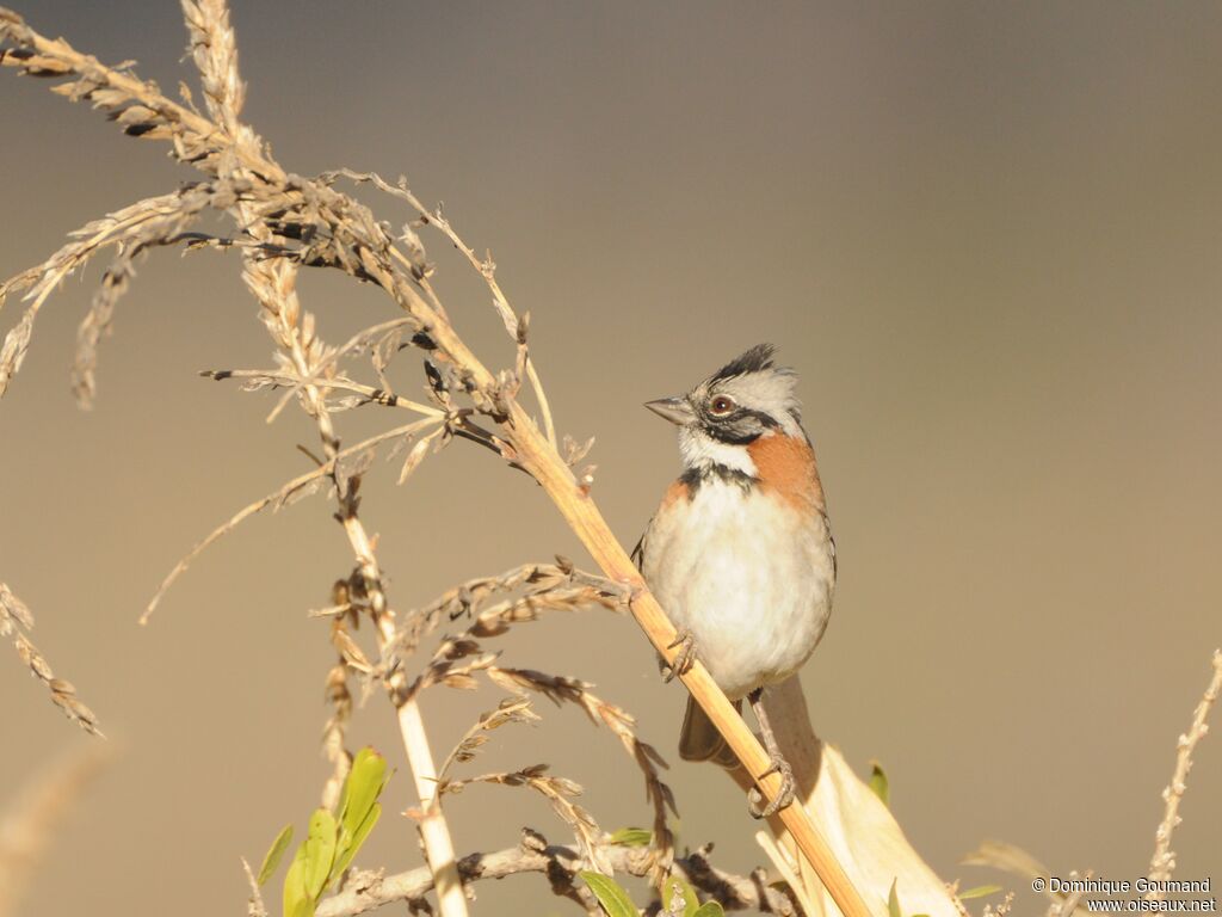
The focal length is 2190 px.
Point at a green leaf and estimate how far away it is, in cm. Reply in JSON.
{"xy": [362, 787], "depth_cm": 51.1}
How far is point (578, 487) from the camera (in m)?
0.502
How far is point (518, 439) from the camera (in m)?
0.500
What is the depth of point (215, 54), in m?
0.516
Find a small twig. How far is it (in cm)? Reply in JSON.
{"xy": [275, 502], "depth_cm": 50.0}
